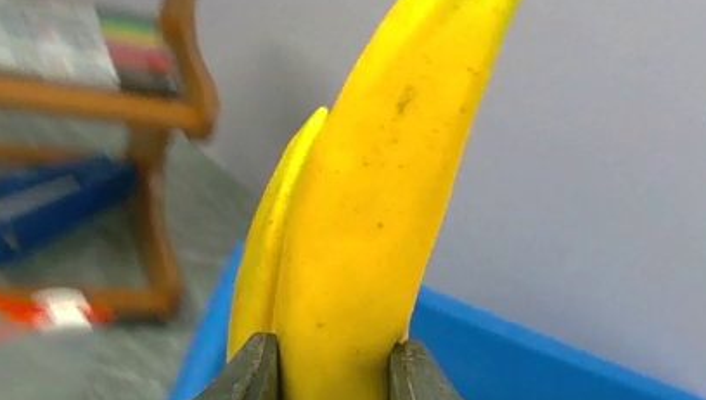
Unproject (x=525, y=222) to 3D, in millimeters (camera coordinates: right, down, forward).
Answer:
(136, 18, 593)

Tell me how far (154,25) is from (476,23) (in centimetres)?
47.9

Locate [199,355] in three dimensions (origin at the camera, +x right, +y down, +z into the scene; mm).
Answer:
(-80, 82, 389)

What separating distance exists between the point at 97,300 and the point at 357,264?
0.441 m

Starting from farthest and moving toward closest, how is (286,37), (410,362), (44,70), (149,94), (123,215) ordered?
(286,37) → (123,215) → (149,94) → (44,70) → (410,362)

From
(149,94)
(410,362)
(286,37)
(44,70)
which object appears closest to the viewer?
(410,362)

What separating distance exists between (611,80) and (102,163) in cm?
39.7

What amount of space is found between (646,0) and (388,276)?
1.448 ft

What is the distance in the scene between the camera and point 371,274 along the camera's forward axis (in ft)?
0.433

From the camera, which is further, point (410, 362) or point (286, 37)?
point (286, 37)

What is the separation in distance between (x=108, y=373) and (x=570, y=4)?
0.411m

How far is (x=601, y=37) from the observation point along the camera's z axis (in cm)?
52.7

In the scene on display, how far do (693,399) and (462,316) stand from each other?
184 millimetres

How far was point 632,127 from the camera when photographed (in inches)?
20.77

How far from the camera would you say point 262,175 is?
0.749m

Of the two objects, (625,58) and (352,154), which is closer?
(352,154)

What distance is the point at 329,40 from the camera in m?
0.668

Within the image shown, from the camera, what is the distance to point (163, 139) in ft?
1.939

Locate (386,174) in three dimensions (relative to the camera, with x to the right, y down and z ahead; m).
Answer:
(0.006, -0.004, 0.130)

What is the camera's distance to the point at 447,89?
0.129m

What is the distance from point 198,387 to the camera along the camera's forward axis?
1.221ft

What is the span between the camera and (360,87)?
131 millimetres

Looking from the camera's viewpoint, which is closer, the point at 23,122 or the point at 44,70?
the point at 44,70
